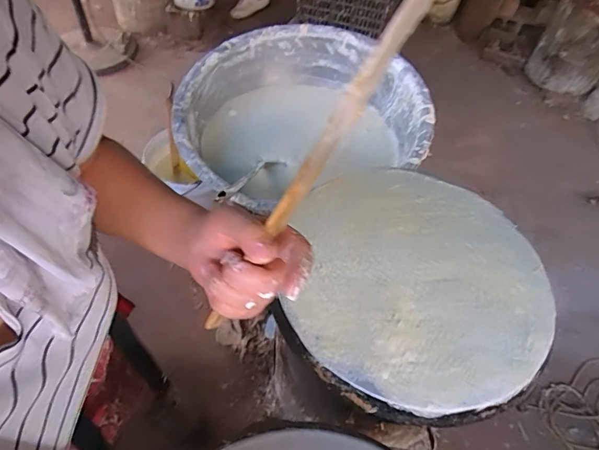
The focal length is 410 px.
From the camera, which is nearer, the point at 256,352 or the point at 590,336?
the point at 256,352

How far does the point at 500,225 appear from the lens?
0.60 metres

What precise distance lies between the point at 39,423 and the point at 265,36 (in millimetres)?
953

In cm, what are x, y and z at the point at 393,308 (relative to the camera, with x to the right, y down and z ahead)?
(11.7, 10.4, 50.6)

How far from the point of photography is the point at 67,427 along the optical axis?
299 millimetres

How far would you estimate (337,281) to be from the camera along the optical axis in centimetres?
53.1

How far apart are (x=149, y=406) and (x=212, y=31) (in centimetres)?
192.0

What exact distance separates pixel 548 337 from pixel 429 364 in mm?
161

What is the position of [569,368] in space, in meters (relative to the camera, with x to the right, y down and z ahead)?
(0.881, 0.467, 1.328)

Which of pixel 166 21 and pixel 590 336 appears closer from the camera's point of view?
pixel 590 336

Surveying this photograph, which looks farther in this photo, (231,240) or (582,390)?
(582,390)

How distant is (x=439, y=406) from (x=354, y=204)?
1.002 ft

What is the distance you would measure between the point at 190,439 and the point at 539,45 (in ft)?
8.39

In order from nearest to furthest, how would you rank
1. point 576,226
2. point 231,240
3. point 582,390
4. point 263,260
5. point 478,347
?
1. point 263,260
2. point 231,240
3. point 478,347
4. point 582,390
5. point 576,226

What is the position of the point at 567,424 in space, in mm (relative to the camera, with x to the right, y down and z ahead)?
(801, 596, 1217)

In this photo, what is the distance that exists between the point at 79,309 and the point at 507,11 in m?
2.80

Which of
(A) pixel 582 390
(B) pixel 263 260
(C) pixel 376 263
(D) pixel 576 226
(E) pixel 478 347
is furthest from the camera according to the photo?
(D) pixel 576 226

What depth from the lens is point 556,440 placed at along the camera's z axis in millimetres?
1192

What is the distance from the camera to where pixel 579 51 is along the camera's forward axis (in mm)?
2022

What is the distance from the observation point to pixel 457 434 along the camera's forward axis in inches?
47.57

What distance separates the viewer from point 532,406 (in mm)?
1239

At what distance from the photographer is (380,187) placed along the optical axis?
65.9 cm

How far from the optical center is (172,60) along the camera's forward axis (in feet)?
7.61
